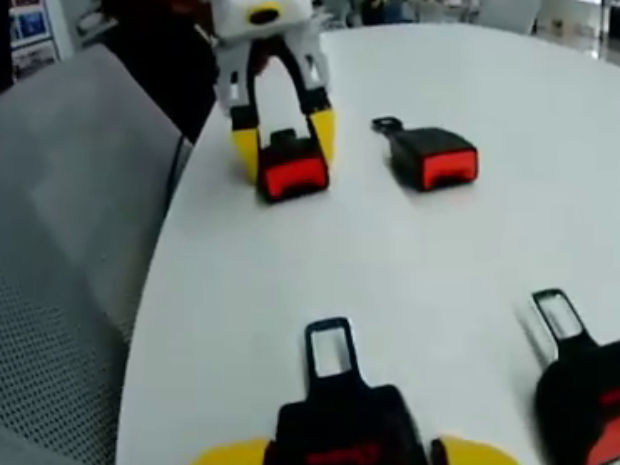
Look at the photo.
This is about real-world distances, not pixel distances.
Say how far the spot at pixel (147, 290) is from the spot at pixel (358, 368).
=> Approximately 0.157 metres.
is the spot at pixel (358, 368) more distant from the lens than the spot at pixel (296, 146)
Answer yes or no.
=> No.
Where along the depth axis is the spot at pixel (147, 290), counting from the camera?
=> Somewhere near 0.220 metres.
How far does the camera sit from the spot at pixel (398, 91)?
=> Maybe 0.468 metres.
